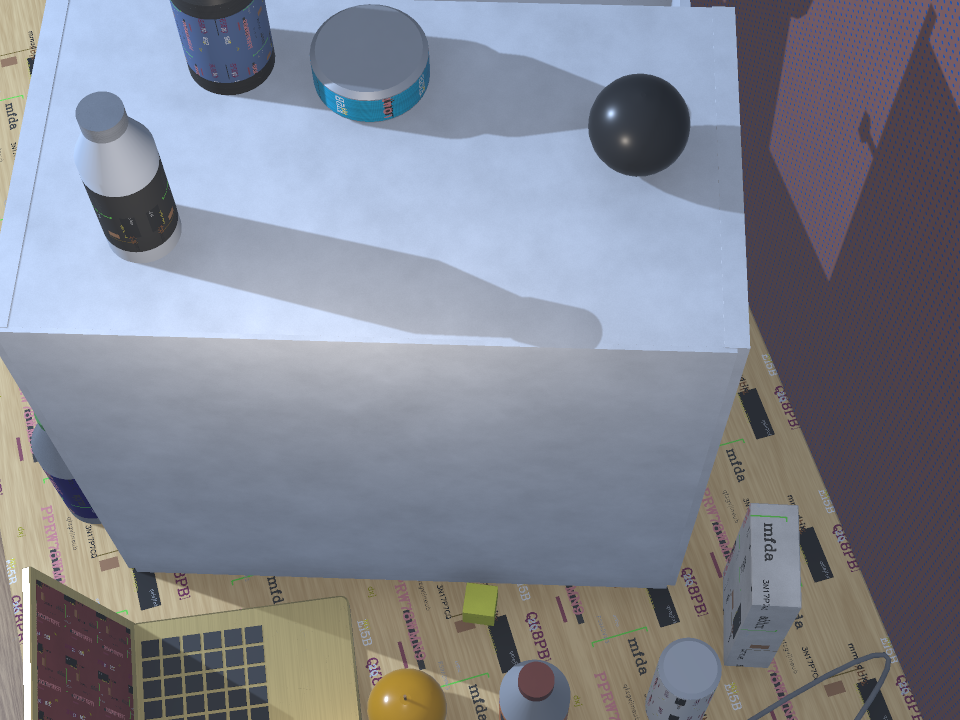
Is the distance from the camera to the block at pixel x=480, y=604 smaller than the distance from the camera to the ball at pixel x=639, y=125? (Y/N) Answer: N
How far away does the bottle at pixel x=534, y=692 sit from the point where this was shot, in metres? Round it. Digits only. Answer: 1.3
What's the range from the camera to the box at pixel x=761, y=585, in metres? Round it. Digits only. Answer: 1.3
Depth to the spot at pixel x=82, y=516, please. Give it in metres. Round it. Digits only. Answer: 1.5
